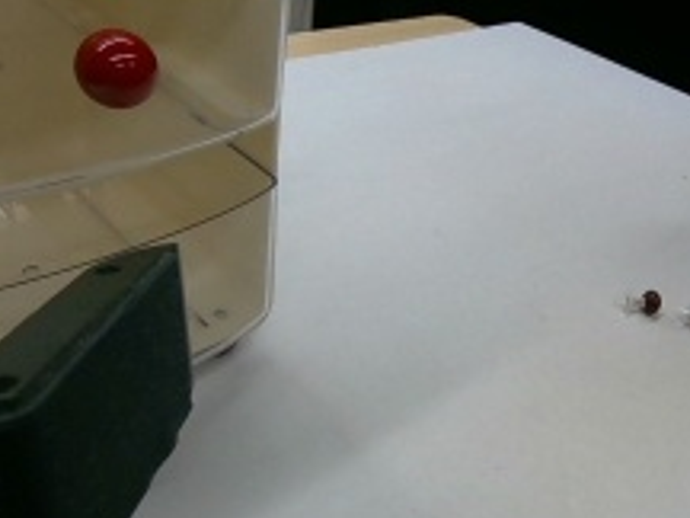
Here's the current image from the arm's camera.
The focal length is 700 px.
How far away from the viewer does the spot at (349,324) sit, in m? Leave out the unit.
0.303
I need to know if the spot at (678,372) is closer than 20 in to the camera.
yes
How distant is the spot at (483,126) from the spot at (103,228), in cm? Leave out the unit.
35.0
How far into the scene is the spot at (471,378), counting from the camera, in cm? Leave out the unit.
28.4
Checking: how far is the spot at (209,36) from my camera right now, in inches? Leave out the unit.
7.2
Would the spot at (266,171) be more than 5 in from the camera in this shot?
yes
